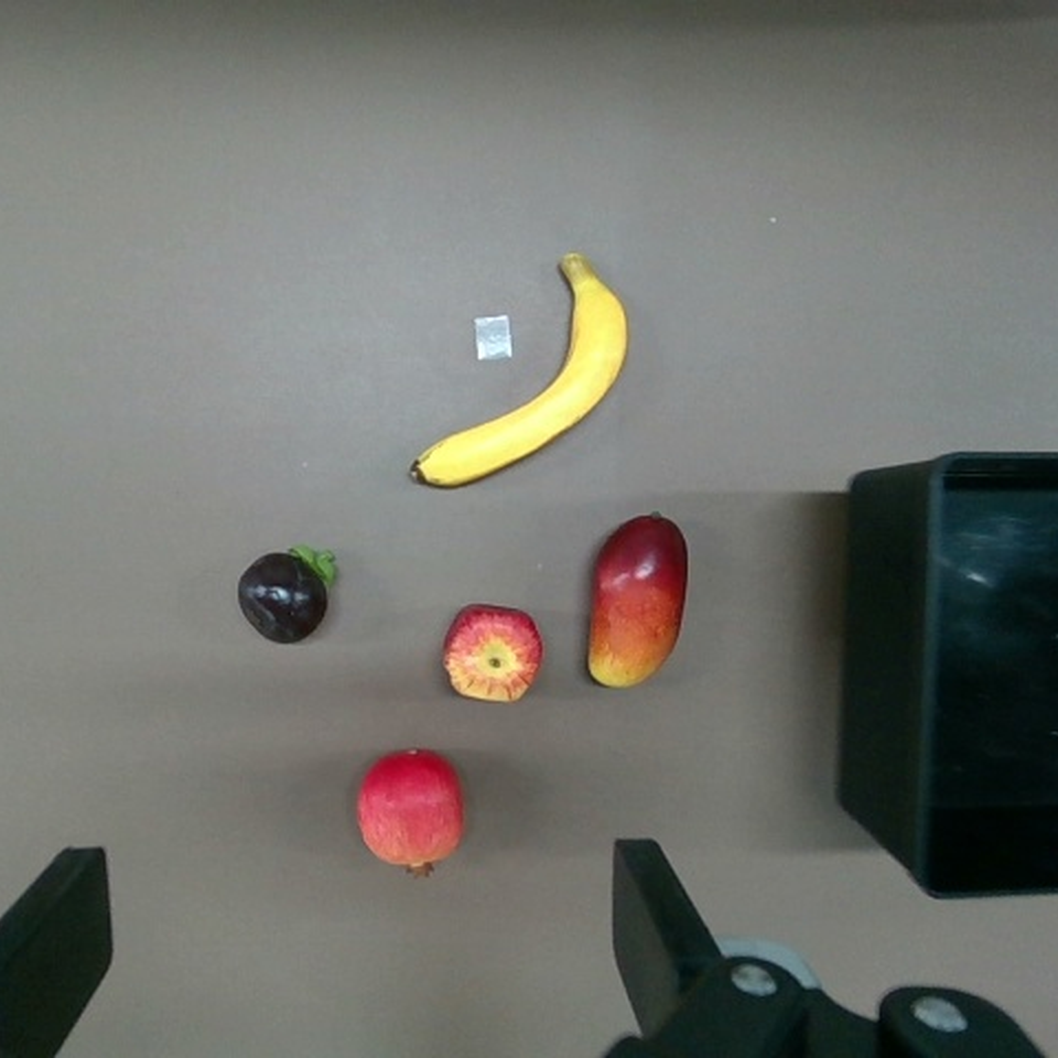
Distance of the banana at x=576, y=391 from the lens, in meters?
0.571 m
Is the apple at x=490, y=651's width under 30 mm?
no
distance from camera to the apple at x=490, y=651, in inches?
22.2 in
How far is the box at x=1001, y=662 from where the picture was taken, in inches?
24.3 in
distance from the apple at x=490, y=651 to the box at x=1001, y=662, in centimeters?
38.2 cm
